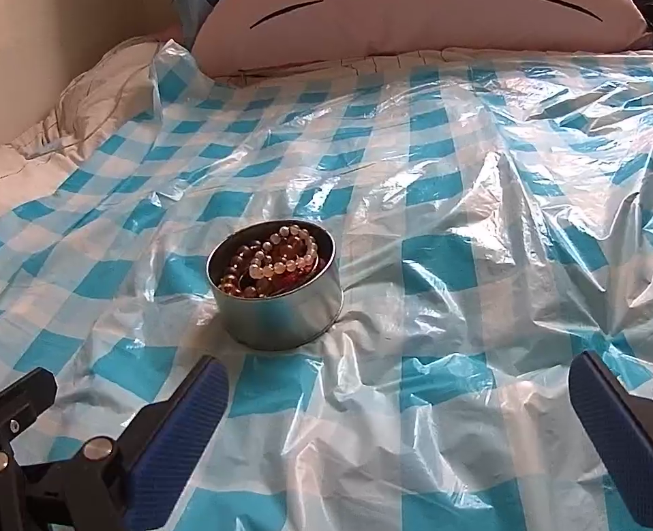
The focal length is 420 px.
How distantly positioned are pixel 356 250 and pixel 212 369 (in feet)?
0.832

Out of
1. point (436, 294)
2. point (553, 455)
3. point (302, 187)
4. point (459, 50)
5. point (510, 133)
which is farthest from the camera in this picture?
point (459, 50)

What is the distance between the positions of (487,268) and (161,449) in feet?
0.867

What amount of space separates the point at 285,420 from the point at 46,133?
884 millimetres

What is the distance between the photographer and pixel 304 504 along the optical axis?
0.178m

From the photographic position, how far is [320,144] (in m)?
0.571

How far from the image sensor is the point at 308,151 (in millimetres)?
557

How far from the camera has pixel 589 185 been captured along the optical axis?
34.1 cm

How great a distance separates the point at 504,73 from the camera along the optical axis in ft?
2.239

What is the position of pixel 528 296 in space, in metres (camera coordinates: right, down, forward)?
(0.132, 0.022, 0.254)

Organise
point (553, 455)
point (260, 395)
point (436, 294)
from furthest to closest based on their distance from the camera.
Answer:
point (436, 294)
point (260, 395)
point (553, 455)

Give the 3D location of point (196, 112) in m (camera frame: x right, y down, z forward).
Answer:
(-0.276, -0.305, 0.795)

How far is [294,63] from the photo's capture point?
3.010 ft

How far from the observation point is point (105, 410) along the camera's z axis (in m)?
0.235

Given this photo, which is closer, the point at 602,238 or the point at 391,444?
the point at 391,444

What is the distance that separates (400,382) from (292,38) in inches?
34.07

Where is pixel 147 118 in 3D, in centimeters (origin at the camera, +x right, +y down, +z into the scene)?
(-34.9, -26.7, 71.2)

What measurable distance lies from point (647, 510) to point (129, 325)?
35.1 centimetres

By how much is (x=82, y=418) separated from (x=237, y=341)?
0.128m

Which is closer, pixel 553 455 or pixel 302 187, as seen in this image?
pixel 553 455

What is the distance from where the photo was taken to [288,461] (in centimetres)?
20.0

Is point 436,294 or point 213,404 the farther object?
point 436,294

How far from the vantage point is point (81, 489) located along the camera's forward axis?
6.1 cm
